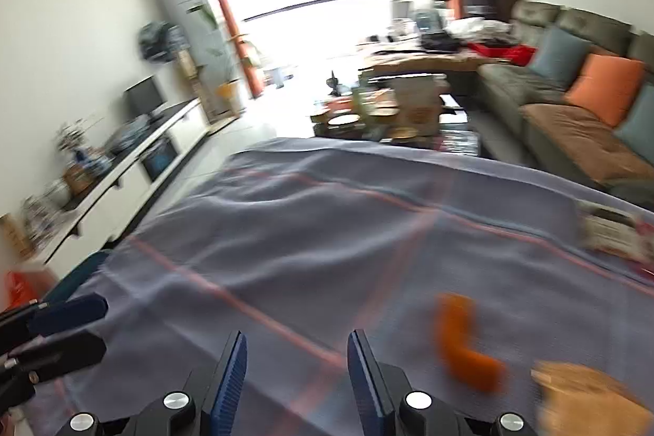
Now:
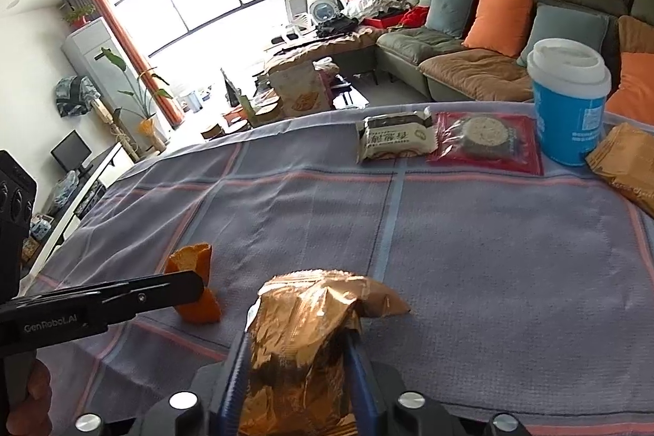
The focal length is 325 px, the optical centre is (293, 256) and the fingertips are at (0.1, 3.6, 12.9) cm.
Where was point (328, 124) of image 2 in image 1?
[552, 191]
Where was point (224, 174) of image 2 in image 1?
[439, 202]
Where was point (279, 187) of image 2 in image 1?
[518, 248]
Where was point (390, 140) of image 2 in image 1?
[618, 239]
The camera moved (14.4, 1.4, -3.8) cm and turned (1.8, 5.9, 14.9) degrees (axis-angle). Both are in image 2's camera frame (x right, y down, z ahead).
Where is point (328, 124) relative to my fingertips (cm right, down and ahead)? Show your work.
Match in image 1: (552, 191)
Lens distortion: too large to triangulate
Depth ≈ 27.0 cm
Right of the camera ≈ 3.2 cm
Down from the camera ≈ -11.7 cm
From the fingertips = (right, down, depth) - fingertips = (3.2, -11.7, 27.0) - (0.1, 3.6, 12.9) = (3.1, -15.3, 14.1) cm
Would the fingertips close on that exact spot? no
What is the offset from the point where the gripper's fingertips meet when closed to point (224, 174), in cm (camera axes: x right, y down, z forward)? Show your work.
Match in image 1: (439, 202)
Lens distortion: too large to triangulate
Depth ≈ 28.9 cm
Right of the camera ≈ -6.3 cm
Down from the camera ≈ -7.6 cm
From the fingertips = (right, down, depth) - fingertips = (-6.3, -7.6, 28.9) - (0.1, 3.6, 12.9) = (-6.4, -11.2, 16.0) cm
Would the fingertips close on that exact spot? no
